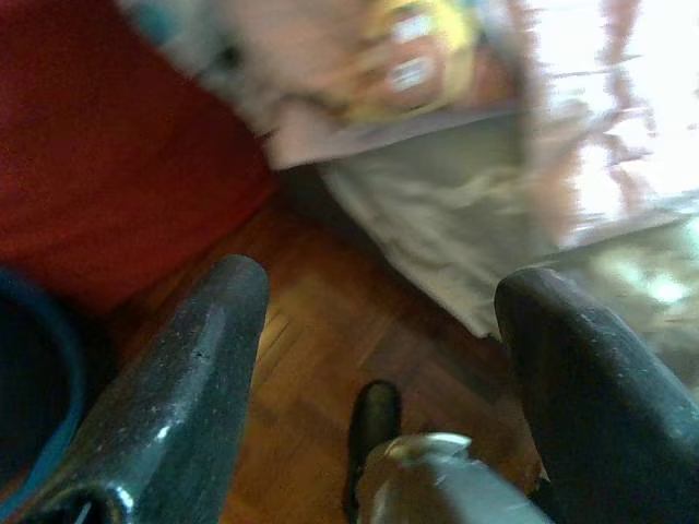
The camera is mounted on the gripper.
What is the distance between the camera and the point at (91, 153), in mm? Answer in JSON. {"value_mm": 391}
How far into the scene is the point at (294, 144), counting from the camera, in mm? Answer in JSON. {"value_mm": 288}
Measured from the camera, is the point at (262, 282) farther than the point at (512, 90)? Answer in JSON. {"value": false}
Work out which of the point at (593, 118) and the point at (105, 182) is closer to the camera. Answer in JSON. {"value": "point at (593, 118)"}
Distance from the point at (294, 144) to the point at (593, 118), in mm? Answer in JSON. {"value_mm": 175}
